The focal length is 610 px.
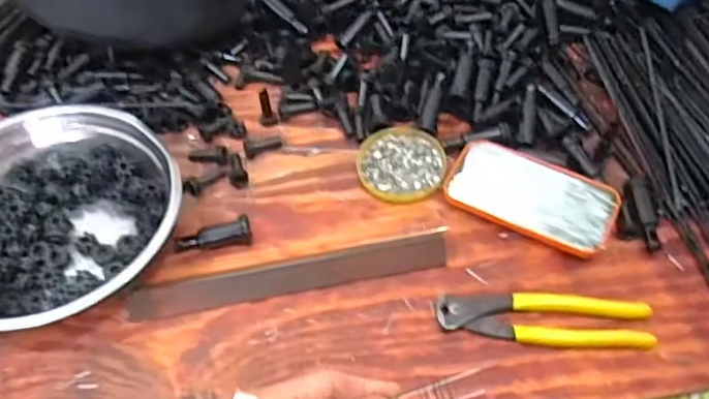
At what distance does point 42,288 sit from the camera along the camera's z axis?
52.0 cm

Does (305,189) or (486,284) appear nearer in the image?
(486,284)

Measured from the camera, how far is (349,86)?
25.31 inches

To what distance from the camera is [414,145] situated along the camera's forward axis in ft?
1.976

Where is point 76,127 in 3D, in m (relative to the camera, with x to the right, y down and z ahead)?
(-0.243, -0.063, 0.537)

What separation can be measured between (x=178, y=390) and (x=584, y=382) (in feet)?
1.024

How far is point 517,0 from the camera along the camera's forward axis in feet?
2.234

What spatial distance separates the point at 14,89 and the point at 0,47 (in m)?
0.060

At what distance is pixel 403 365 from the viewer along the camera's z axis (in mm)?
477

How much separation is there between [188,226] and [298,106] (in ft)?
0.578

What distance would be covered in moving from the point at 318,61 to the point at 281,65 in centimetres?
4.1

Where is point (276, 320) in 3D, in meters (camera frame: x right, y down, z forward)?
(-0.064, 0.100, 0.505)

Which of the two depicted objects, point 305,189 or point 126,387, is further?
point 305,189

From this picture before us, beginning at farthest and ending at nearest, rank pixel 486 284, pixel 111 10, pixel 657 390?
pixel 111 10, pixel 486 284, pixel 657 390

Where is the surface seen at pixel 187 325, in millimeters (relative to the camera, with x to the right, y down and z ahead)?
(-137, 103, 505)

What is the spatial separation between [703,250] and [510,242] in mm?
163

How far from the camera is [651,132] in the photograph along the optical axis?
59.7 cm

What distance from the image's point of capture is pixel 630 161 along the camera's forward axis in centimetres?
58.5

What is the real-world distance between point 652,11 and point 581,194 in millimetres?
256

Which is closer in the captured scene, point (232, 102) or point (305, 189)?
point (305, 189)

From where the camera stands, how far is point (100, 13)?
0.631 meters

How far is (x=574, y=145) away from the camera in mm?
588

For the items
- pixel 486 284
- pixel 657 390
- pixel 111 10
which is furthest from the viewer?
pixel 111 10
